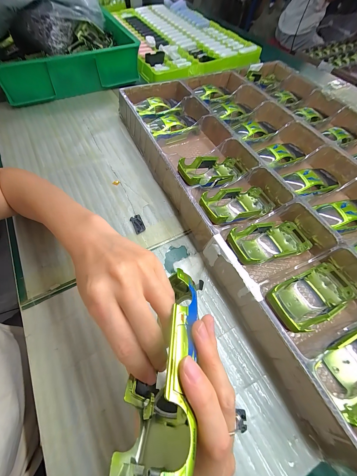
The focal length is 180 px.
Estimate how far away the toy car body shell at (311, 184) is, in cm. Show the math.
Endpoints: (288, 184), (334, 178)
Real span ≈ 8.1 cm
Span in pixels = √((334 - 288)² + (184 - 178)²) = 46 px
Distance from the camera = focal length · real span / span in pixels = 180 · 8.1 / 46 = 31.7 cm
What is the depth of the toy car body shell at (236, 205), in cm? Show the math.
Endpoints: (203, 210), (269, 198)
Real span ≈ 10.7 cm
Span in pixels = √((269 - 203)² + (210 - 198)²) = 67 px
Distance from the camera = focal length · real span / span in pixels = 180 · 10.7 / 67 = 28.7 cm
